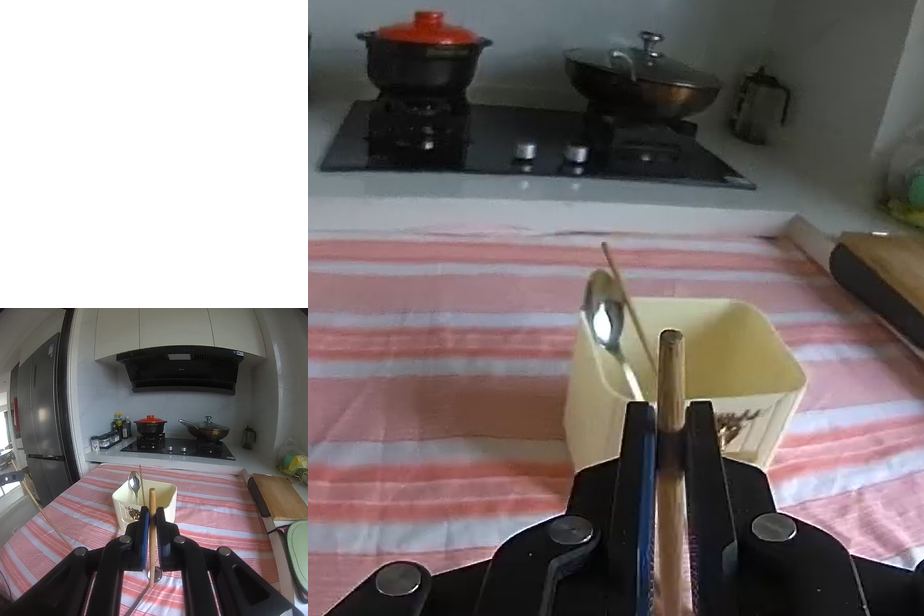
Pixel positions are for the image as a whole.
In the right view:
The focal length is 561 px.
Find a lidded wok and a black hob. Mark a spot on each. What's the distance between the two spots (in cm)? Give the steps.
Lidded wok: at (642, 78), depth ≈ 90.0 cm
Black hob: at (525, 147), depth ≈ 84.8 cm
Gap across the image ≈ 22.3 cm
Depth gap = 90.0 − 84.8 = 5.2 cm
Total distance = √(gap across the image² + depth gap²) = √(22.3² + 5.2²) = 22.9 cm
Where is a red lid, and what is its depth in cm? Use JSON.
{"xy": [427, 31], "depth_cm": 80.8}
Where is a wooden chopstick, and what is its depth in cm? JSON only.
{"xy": [671, 375], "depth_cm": 14.0}
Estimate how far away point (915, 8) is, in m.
0.919
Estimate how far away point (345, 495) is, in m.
0.345
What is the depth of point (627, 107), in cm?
96.1
